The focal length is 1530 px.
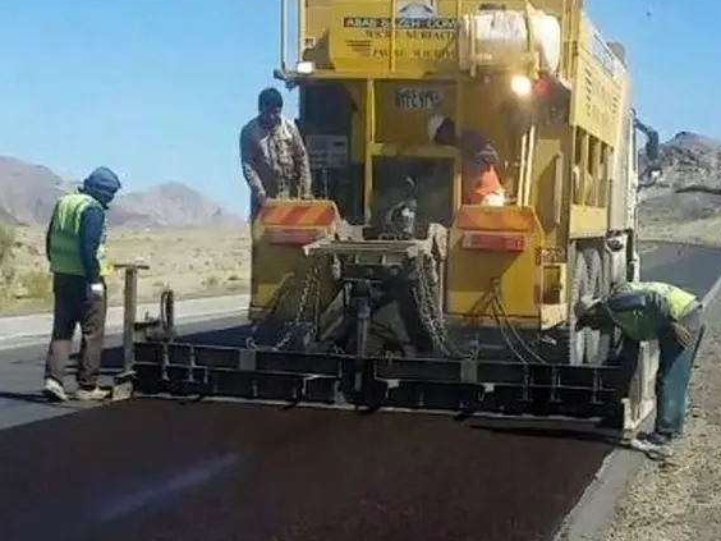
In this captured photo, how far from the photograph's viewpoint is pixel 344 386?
11940 millimetres

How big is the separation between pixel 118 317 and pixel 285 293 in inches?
405

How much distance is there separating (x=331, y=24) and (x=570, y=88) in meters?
2.12

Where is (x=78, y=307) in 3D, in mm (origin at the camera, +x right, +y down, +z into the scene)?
(-2254, 299, 12400)

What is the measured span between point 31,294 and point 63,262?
65.1 feet

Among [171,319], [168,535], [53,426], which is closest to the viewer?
[168,535]

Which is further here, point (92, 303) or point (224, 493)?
point (92, 303)

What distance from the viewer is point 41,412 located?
1201 centimetres

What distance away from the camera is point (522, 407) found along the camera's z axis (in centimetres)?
1171

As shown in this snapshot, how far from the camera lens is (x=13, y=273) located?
122 ft

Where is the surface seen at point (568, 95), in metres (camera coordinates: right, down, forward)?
(1.78, -1.50, 13.12)

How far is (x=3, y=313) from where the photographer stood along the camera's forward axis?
936 inches

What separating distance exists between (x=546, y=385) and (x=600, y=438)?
0.57m

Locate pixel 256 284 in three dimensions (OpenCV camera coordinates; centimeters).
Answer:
(-86, 12, 1270)

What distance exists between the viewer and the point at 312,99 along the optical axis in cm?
1349

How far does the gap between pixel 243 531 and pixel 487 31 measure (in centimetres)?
605

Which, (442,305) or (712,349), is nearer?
(442,305)

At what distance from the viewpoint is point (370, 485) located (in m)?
9.34

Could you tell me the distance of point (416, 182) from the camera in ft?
43.6

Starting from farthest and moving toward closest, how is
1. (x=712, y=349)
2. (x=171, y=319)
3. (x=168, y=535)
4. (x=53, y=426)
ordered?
(x=712, y=349), (x=171, y=319), (x=53, y=426), (x=168, y=535)

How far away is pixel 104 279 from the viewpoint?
12.6m

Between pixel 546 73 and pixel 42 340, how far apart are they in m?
8.41

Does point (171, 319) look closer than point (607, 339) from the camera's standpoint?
Yes
